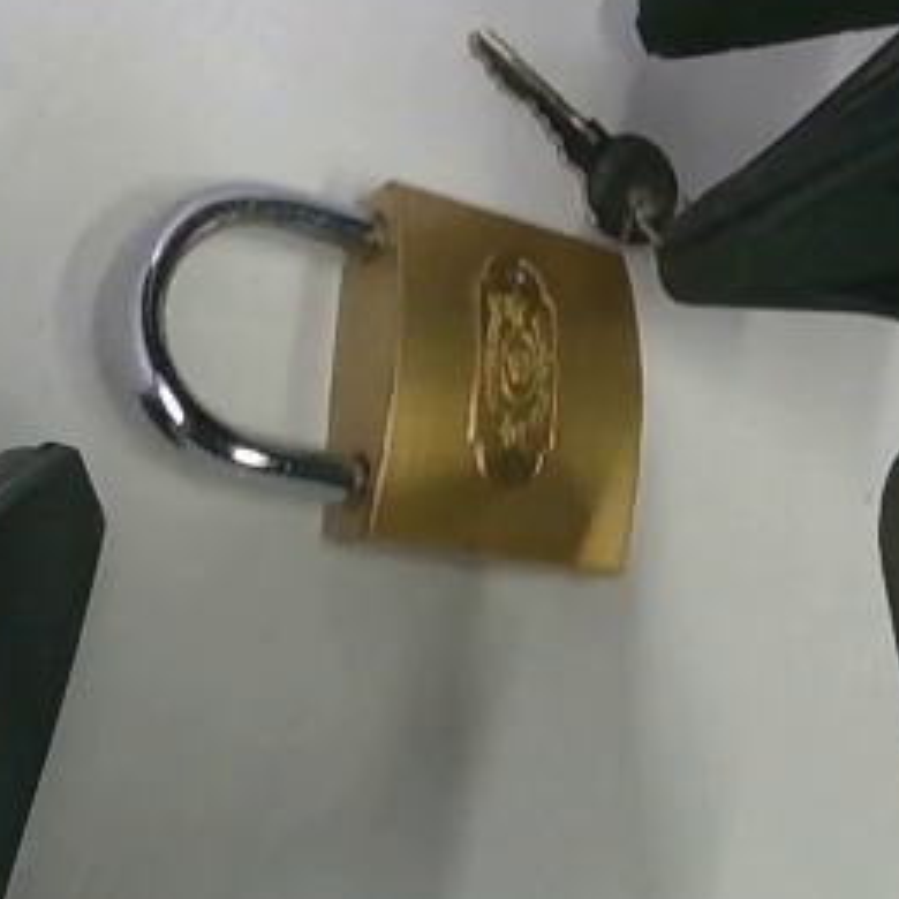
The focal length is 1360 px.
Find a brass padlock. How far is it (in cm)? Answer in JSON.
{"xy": [489, 399], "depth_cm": 17.1}
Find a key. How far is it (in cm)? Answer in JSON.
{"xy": [627, 174], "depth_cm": 21.4}
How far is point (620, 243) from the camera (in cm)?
21.2
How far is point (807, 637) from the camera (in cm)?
21.2
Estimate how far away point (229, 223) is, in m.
0.171
